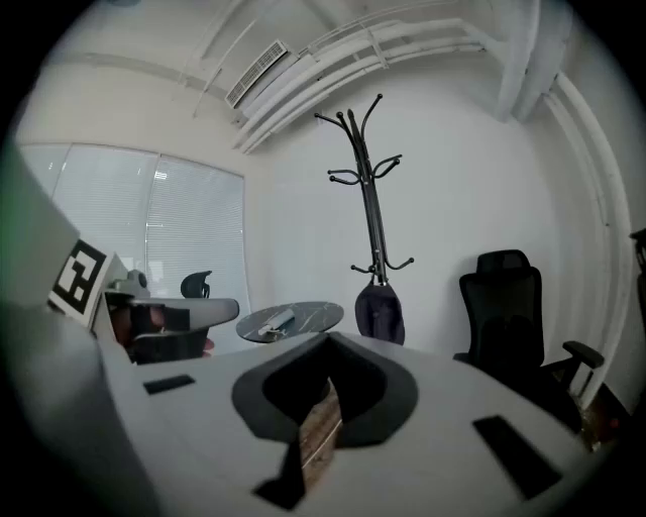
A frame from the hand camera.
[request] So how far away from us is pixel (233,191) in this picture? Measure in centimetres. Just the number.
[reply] 167.6
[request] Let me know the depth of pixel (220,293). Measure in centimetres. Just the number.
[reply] 146.0
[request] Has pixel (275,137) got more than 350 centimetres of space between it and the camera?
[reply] Nope.
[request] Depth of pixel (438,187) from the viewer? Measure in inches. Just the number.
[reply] 34.0
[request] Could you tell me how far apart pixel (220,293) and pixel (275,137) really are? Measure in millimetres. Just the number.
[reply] 2227
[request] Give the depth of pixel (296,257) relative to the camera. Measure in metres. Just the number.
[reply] 1.560
